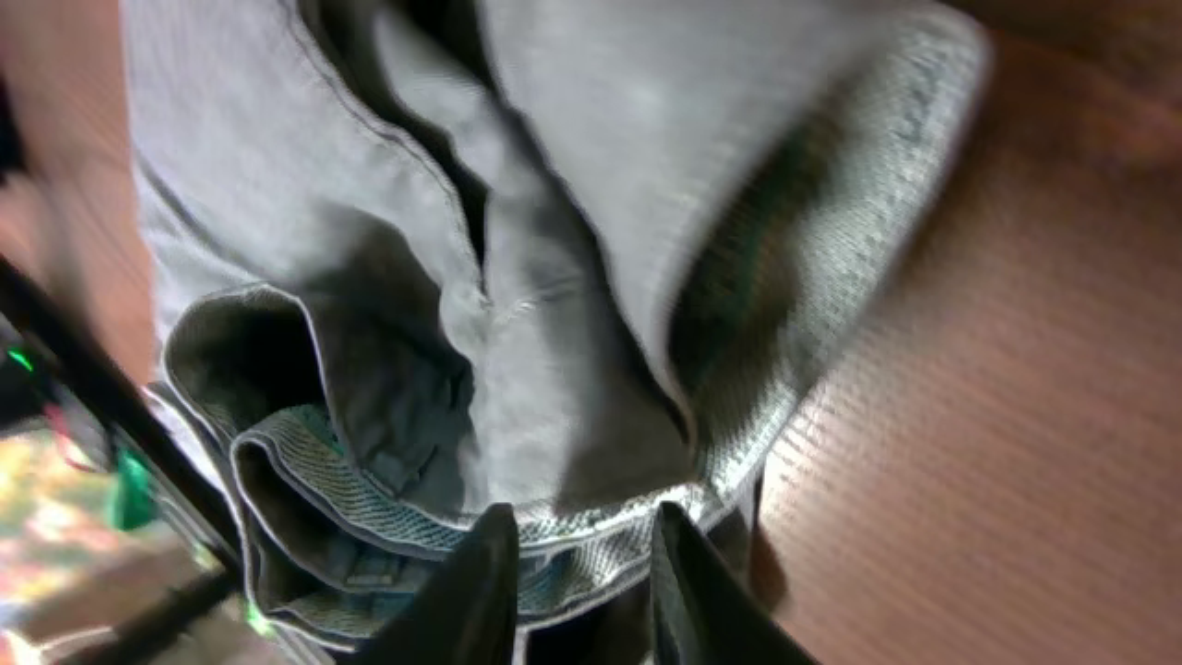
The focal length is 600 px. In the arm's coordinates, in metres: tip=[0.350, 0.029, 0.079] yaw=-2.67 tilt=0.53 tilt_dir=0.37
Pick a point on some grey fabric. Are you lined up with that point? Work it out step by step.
Grey fabric: at (560, 368)
Going straight down, the gripper lands at: (652, 469)
Error right in the image ≈ -0.019 m
Error up in the image ≈ 0.018 m
Image right, in the arm's axes = (cos(yaw), sin(yaw)) = (cos(-2.67), sin(-2.67)) = (-0.891, -0.454)
Image up, in the arm's axes = (-sin(yaw), cos(yaw)) = (0.454, -0.891)
Move = error right * image right + error up * image up = -0.019 * (-0.891, -0.454) + 0.018 * (0.454, -0.891) = (0.025, -0.007) m
New position = tip + move = (0.350, 0.029) + (0.025, -0.007) = (0.375, 0.022) m
Distance to move = sqrt(0.025^2 + (-0.007)^2) = 0.026 m
Lined up (within 0.02 m)? 0.026 >= 0.02, so no
